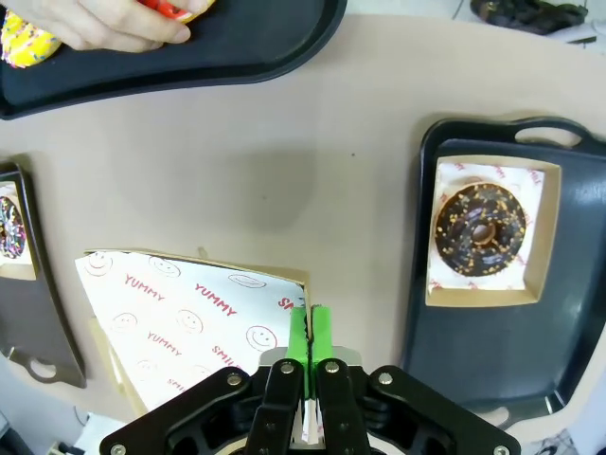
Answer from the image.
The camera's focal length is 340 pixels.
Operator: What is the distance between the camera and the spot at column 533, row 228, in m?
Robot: I'd estimate 0.298 m.
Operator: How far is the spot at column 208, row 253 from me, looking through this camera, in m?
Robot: 0.369 m from the camera.
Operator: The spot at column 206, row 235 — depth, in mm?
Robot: Looks like 362 mm.
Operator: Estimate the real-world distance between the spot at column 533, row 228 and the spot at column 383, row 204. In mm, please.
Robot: They're about 163 mm apart.
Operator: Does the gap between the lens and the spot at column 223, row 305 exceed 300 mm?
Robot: No.
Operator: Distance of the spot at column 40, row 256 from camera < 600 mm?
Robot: Yes.
